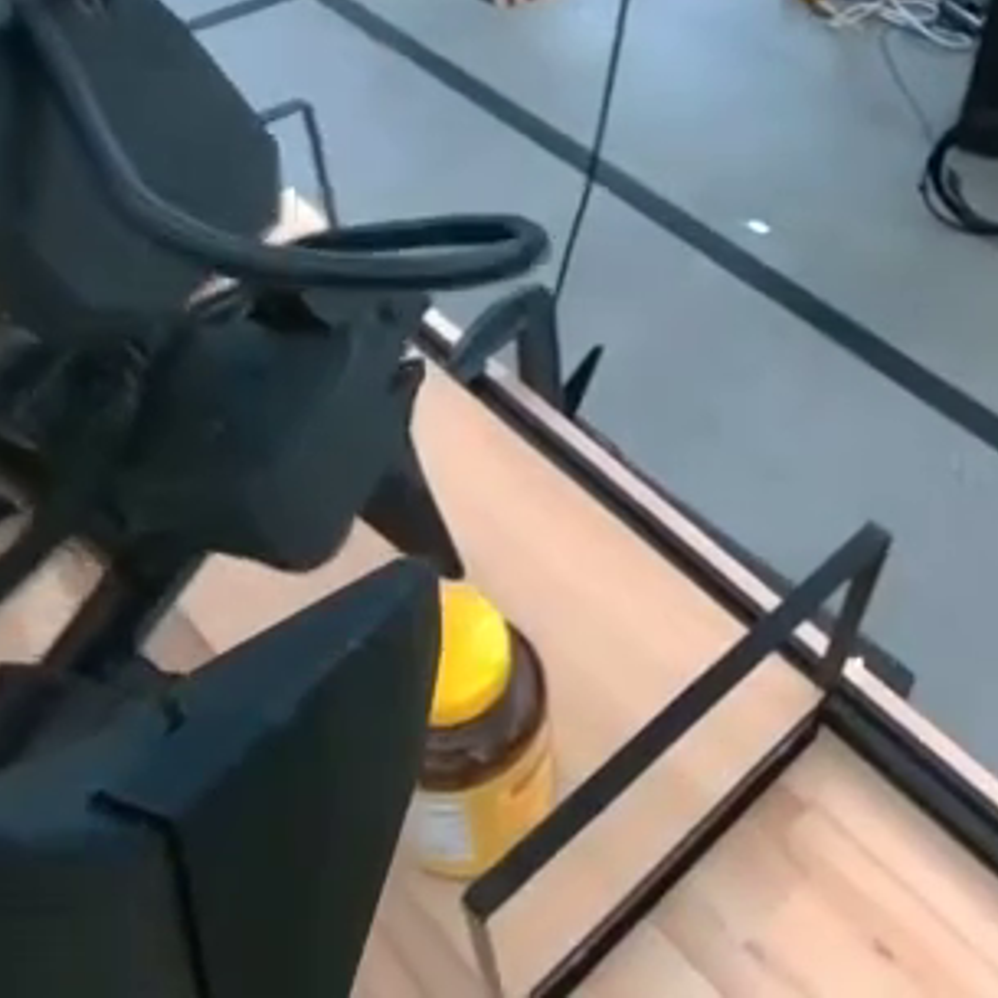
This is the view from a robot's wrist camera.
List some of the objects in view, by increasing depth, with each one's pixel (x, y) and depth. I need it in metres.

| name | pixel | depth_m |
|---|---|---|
| brown jar with yellow lid | [485, 780] | 0.380 |
| black metal wire frame | [525, 319] | 0.704 |

